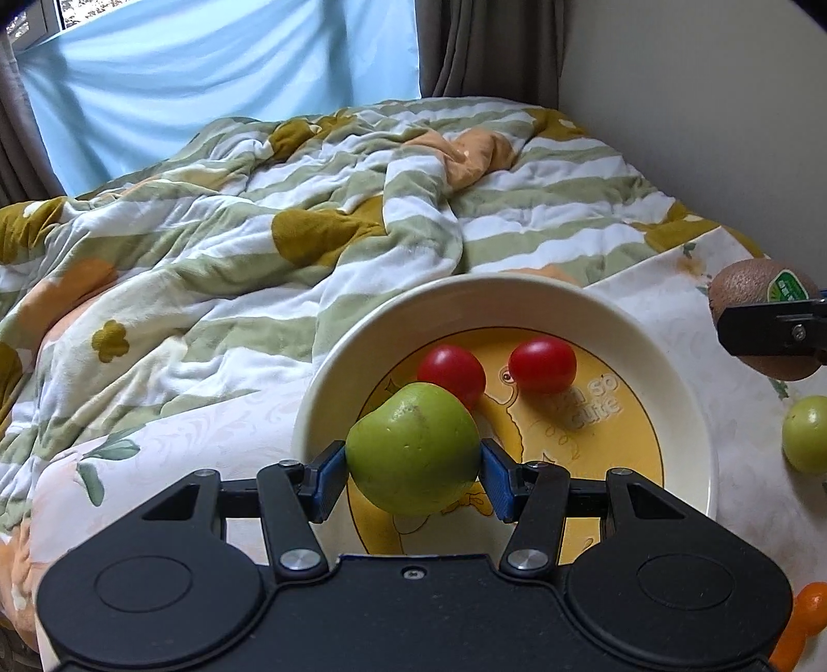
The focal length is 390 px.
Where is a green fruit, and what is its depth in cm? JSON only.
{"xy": [412, 448], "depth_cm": 12.3}
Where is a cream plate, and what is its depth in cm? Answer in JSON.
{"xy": [638, 379], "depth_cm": 18.5}
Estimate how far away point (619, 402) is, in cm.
18.8
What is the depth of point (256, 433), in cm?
19.6
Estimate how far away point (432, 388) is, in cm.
13.8
